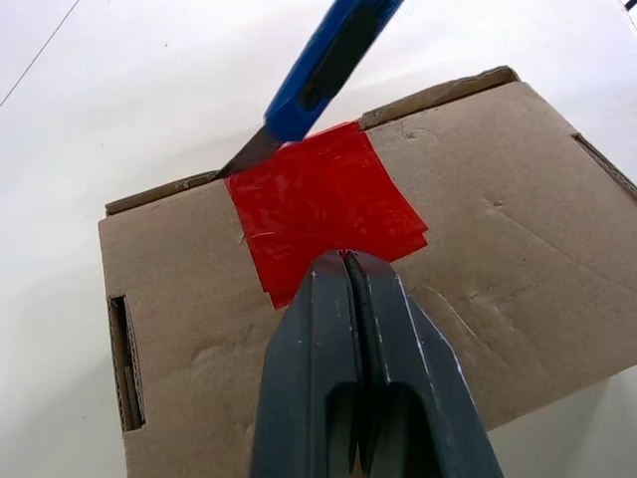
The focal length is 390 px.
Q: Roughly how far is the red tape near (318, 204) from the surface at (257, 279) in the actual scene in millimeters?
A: 30 mm
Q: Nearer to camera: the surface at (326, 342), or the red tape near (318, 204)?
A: the surface at (326, 342)
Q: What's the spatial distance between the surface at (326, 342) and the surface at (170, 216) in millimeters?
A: 78 mm
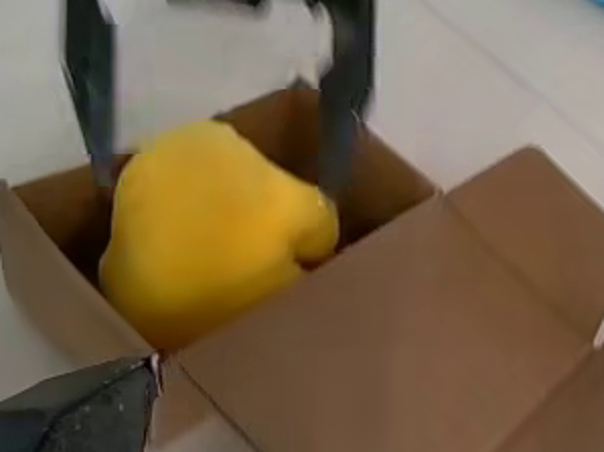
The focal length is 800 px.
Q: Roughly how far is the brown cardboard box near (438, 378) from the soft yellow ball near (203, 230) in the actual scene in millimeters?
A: 94 mm
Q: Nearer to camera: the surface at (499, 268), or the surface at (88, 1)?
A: the surface at (88, 1)
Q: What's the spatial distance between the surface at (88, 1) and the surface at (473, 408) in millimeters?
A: 179 mm
